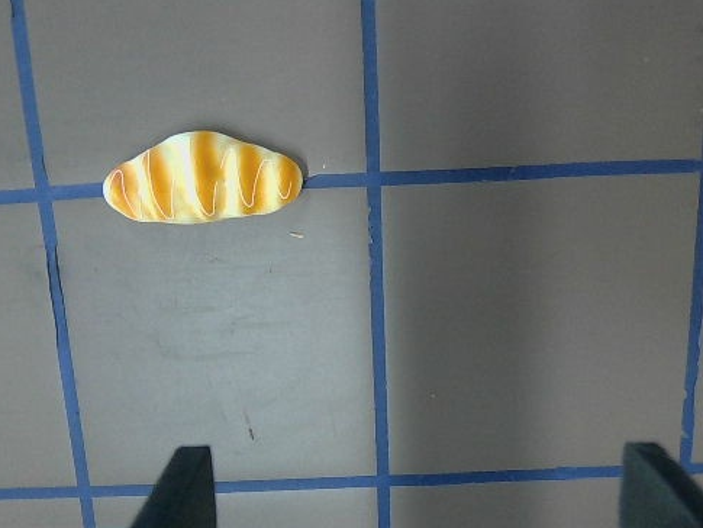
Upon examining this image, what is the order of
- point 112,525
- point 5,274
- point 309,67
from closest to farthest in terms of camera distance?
1. point 309,67
2. point 5,274
3. point 112,525

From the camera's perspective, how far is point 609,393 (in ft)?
1.68

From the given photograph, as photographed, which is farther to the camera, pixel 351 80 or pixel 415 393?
pixel 415 393

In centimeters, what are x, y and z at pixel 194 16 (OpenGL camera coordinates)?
(-10.6, 16.8, -47.2)

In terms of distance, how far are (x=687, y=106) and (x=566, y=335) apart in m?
0.18

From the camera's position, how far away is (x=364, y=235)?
1.629ft

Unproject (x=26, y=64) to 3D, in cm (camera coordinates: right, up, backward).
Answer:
(-22.5, 13.8, -48.2)

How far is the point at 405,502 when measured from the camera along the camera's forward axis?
53.5 cm

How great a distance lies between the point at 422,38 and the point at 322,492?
350 millimetres

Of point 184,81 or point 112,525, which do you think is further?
point 112,525

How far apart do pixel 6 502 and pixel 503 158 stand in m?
0.47

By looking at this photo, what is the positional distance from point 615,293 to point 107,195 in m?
0.37

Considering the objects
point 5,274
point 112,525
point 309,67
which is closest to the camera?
point 309,67

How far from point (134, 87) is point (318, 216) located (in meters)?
0.16

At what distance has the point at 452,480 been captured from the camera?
1.741 feet

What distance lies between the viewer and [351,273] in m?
0.50

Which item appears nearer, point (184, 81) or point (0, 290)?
point (184, 81)

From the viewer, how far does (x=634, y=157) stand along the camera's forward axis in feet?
1.57

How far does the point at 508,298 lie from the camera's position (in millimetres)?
502

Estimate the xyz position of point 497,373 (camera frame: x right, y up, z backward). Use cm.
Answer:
(11.2, -8.4, -51.3)

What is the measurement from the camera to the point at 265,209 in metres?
0.47

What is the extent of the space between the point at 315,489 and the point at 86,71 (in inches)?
13.92

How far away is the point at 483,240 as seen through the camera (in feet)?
1.62
